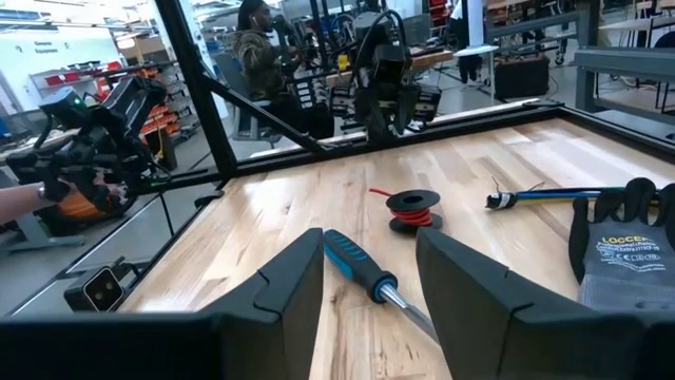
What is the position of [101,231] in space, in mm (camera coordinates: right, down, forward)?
(-1941, 364, 2810)

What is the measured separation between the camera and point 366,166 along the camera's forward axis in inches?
26.63

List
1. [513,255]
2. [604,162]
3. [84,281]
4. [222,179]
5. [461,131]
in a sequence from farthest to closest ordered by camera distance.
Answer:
1. [222,179]
2. [461,131]
3. [604,162]
4. [84,281]
5. [513,255]

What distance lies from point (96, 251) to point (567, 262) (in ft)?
9.594

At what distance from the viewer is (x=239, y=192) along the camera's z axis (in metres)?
0.698

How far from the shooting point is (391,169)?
0.637 m

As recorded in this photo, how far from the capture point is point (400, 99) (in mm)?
537

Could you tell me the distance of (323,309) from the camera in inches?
13.42

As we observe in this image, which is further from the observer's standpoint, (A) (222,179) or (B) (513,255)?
(A) (222,179)

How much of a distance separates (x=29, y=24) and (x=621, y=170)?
5550 mm

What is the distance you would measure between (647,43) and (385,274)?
2013mm

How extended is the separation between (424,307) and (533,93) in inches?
161.58

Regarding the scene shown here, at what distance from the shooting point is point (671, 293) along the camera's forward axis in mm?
254

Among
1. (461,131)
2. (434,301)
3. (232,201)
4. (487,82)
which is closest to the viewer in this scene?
(434,301)

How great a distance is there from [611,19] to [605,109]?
450 mm

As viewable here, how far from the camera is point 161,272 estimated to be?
0.472 meters

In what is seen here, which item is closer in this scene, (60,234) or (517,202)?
(517,202)

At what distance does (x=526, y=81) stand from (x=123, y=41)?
5.074 metres

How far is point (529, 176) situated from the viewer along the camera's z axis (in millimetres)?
498

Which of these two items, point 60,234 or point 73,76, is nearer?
point 60,234

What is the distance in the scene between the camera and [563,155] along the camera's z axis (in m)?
0.535

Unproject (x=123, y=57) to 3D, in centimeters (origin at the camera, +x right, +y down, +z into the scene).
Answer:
(-287.2, -176.9, 459.1)

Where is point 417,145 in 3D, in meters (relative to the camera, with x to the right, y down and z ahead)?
(0.175, -0.091, 0.729)
